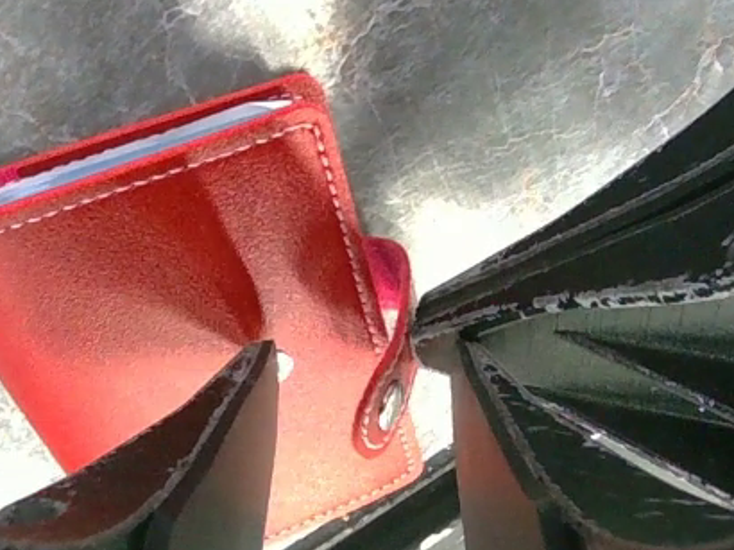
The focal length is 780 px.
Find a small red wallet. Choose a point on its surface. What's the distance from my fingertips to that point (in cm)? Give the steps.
Where the fingertips would meet: pixel (363, 361), depth ≈ 14.9 cm
Small red wallet: pixel (153, 248), depth ≈ 13.7 cm
Ahead = object depth - fingertip depth = 13.7 - 14.9 = -1.2 cm
Right of the fingertips ≈ -3.7 cm
Down from the fingertips ≈ -2.1 cm
Straight-line distance = sqrt(ahead^2 + right^2 + down^2) = sqrt((-1.2)^2 + (-3.7)^2 + (-2.1)^2) = 4.4 cm
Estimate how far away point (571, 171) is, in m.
0.188
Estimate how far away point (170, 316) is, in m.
0.145
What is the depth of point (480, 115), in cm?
17.1
